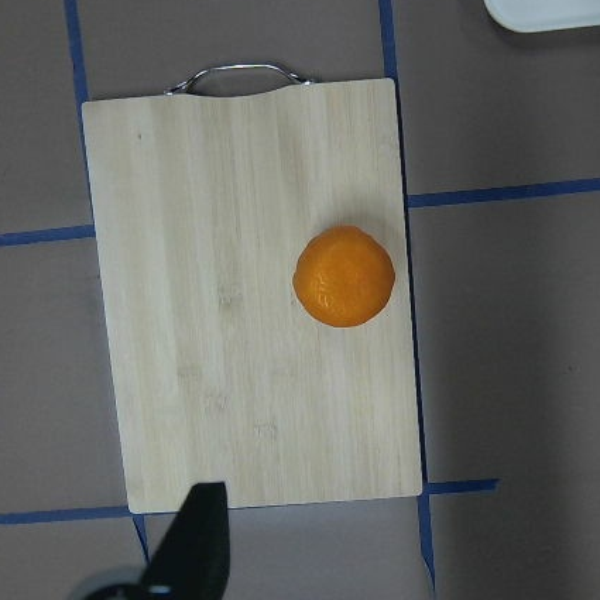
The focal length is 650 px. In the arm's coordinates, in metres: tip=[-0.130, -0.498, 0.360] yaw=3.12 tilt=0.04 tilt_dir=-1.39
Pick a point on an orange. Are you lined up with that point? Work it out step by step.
Orange: at (343, 277)
Going straight down, the gripper lands at: (394, 303)
Gap right in the image: about -0.036 m
Gap up in the image: about 0.028 m
Image right, in the arm's axes = (cos(yaw), sin(yaw)) = (cos(3.12), sin(3.12)) = (-1.000, 0.022)
Image up, in the arm's axes = (-sin(yaw), cos(yaw)) = (-0.022, -1.000)
Move = gap right * image right + gap up * image up = -0.036 * (-1.000, 0.022) + 0.028 * (-0.022, -1.000) = (0.035, -0.029) m
Goal = tip + move = (-0.130, -0.498) + (0.035, -0.029) = (-0.095, -0.527) m
Distance to move = sqrt(0.035^2 + (-0.029)^2) = 0.045 m
Lined up (within 0.02 m)? 0.045 >= 0.02, so no
